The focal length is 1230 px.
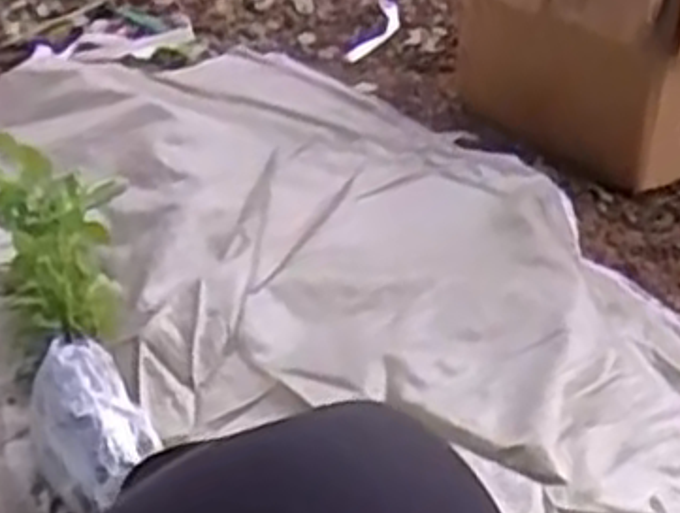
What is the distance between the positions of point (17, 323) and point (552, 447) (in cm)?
46.2

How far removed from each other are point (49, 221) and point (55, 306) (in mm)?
86

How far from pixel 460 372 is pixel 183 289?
26.7cm

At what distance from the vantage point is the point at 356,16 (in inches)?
65.24

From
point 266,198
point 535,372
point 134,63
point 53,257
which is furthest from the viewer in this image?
point 134,63

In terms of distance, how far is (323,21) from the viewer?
165.6 centimetres

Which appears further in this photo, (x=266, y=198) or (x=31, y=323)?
(x=266, y=198)

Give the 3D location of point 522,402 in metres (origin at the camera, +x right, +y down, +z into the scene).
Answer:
(0.142, 0.113, 0.961)

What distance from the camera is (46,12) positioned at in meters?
1.60

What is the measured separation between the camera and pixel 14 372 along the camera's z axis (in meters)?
1.06

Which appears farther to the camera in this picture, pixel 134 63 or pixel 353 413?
pixel 134 63

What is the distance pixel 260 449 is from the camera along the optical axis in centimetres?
39.2

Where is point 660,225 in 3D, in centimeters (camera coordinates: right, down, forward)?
(33.6, -3.2, 127.7)

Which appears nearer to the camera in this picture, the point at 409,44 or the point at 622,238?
the point at 622,238

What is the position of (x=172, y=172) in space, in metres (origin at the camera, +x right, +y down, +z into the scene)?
(-0.166, -0.083, 1.217)

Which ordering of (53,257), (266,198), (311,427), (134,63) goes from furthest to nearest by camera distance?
(134,63) → (266,198) → (53,257) → (311,427)

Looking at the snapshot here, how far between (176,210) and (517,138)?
16.55 inches

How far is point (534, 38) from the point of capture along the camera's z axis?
1.31 meters

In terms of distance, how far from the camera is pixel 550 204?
118.8cm

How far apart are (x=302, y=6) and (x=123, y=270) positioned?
64.0cm

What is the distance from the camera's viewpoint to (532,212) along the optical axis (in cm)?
116.1

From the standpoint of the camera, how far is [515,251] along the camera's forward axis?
1105mm

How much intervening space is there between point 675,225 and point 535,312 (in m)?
0.32
